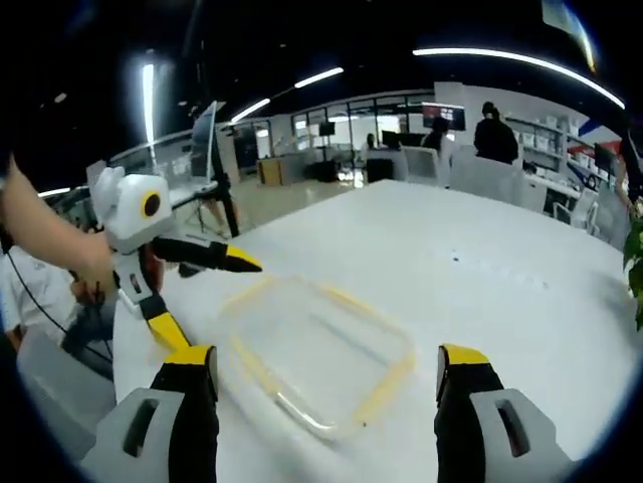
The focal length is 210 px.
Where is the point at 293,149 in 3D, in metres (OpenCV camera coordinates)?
(-0.797, -2.515, 5.026)

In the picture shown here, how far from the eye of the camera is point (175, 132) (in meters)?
3.600

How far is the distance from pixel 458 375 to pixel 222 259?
244 mm

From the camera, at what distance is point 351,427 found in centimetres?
14.3

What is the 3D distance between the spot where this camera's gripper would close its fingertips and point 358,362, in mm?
112

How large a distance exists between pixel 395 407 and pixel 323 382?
0.261 ft

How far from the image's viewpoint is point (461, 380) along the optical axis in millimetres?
61

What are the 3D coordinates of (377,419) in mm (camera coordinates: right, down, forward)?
(49, 160, 146)

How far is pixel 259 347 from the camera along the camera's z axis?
0.238 metres

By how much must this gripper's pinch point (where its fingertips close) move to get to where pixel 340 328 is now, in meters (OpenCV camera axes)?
(0.008, 0.048, 0.130)

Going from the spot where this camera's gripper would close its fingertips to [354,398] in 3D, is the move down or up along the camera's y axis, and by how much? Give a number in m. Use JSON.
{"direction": "down", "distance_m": 0.094}

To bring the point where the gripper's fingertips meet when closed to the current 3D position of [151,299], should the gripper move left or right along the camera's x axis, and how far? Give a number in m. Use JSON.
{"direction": "left", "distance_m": 0.157}

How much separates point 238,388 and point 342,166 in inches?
200.45

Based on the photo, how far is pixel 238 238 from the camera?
545 millimetres

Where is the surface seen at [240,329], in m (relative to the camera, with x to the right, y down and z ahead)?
(-0.117, 0.114, 0.265)

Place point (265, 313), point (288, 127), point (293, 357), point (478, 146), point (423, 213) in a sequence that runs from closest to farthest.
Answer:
point (293, 357) → point (265, 313) → point (423, 213) → point (478, 146) → point (288, 127)

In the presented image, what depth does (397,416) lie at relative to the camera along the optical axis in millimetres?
145

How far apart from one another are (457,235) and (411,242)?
0.130 meters

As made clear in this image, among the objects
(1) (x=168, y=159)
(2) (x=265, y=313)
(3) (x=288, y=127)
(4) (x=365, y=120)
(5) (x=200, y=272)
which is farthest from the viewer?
(3) (x=288, y=127)

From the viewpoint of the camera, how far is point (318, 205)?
727 millimetres

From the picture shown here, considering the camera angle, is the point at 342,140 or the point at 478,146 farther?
the point at 342,140

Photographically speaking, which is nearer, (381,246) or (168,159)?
(381,246)

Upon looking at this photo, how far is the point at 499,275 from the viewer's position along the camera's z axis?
293 mm

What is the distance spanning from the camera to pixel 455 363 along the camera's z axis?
7.3cm

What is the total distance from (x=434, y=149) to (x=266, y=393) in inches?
87.88

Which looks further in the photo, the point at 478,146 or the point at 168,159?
the point at 168,159

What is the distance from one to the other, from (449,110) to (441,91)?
2529 mm
